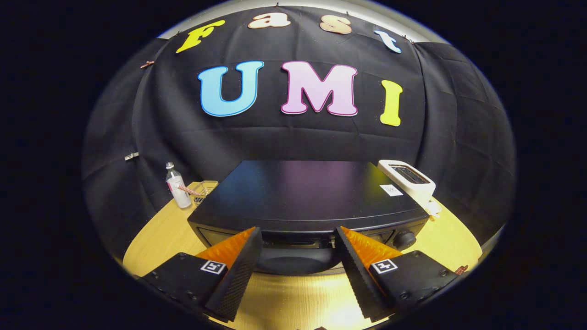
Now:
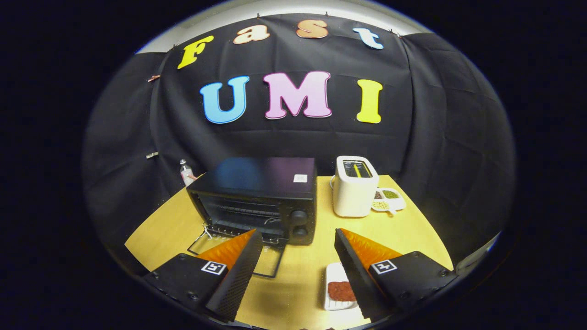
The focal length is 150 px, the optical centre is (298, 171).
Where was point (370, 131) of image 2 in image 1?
[390, 134]
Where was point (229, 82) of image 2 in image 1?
[238, 67]
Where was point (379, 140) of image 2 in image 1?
[399, 143]
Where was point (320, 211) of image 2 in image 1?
hidden
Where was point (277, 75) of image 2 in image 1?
[299, 64]
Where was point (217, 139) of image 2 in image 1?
[214, 137]
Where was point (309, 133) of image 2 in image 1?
[331, 133]
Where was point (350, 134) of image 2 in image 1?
[373, 137]
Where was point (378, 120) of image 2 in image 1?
[398, 123]
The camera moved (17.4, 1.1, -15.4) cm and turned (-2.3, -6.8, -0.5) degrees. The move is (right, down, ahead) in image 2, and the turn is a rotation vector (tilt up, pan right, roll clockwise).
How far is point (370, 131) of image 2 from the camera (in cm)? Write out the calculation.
Same point in image 1: (390, 134)
Lens distortion: too large to triangulate
Depth ≈ 77.5 cm
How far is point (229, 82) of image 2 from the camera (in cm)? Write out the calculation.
Same point in image 1: (238, 67)
Lens distortion: too large to triangulate
Depth ≈ 63.3 cm
